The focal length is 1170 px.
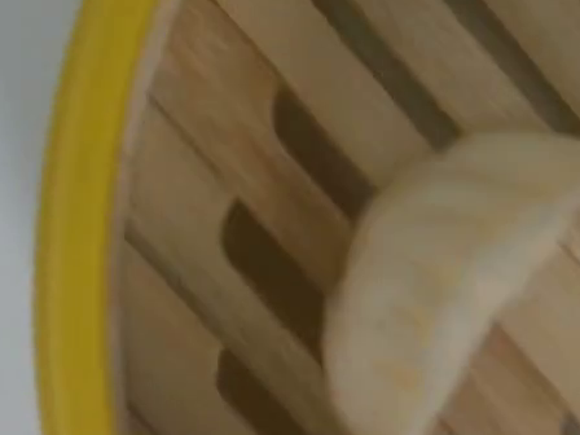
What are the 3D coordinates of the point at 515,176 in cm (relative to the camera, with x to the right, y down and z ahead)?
(3.0, -0.5, 15.4)

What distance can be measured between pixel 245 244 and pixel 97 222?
0.038 m

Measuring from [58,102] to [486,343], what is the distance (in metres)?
0.068

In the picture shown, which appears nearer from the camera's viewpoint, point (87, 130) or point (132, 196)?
point (87, 130)

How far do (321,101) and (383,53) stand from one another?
0.011 meters

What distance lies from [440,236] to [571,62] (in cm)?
3.6

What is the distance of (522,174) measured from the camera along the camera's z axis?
15.5 cm

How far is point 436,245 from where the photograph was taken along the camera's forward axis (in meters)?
0.144

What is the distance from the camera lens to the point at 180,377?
0.526 ft

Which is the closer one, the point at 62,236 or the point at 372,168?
the point at 62,236

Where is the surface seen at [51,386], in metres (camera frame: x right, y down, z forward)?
(-0.024, 0.017, 0.126)

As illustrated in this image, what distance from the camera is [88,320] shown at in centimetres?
12.6

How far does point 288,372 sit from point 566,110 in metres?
0.053

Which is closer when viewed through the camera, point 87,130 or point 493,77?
point 87,130

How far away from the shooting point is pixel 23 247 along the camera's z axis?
0.620 feet

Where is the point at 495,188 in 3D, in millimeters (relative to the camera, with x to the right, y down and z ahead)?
(27, -4, 151)

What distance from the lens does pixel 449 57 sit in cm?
16.0

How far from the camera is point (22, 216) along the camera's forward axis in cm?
18.9

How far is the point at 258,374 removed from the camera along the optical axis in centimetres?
16.1

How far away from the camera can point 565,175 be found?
15.8 centimetres

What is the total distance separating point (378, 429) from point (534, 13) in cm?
6.1
